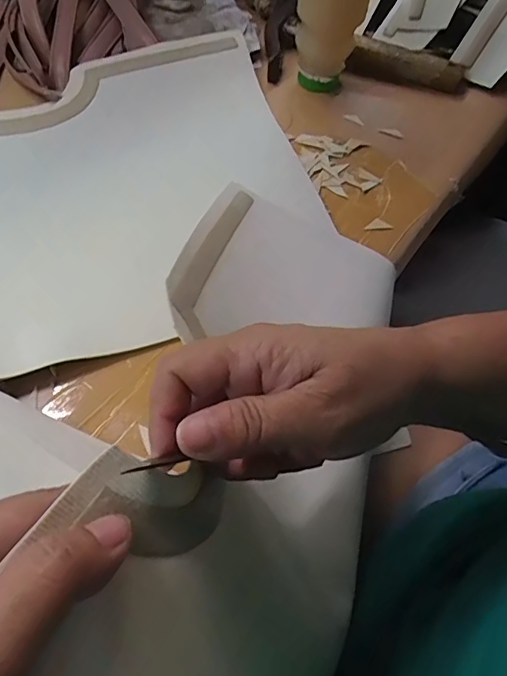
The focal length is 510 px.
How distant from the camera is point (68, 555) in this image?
0.140 metres

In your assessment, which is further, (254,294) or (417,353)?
(254,294)

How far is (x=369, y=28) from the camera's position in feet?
1.677

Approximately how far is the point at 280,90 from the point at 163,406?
1.299 ft

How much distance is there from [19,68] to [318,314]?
1.177 feet

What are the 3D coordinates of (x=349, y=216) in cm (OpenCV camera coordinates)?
(7.8, -9.8, 40.4)

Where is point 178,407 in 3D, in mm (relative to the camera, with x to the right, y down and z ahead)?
(-28, 25, 189)

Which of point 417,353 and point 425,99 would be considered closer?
point 417,353

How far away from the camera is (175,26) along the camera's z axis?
1.643 feet

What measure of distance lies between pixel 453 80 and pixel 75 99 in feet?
1.181

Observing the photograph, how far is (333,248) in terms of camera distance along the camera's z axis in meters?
0.391

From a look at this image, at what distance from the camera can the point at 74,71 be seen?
450 mm

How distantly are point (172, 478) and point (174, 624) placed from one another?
0.045 m

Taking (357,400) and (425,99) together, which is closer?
(357,400)

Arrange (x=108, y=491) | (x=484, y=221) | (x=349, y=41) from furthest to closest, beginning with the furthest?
(x=484, y=221) → (x=349, y=41) → (x=108, y=491)

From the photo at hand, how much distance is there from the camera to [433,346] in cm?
21.1

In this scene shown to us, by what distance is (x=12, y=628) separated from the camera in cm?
12.4

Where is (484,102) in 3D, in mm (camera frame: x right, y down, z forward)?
(232, -236, 496)

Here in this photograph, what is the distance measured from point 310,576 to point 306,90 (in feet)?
1.387

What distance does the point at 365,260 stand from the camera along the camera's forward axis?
387mm

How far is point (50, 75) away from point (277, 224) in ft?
0.883

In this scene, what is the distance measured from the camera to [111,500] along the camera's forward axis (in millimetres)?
165

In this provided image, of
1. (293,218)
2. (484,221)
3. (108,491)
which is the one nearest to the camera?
(108,491)
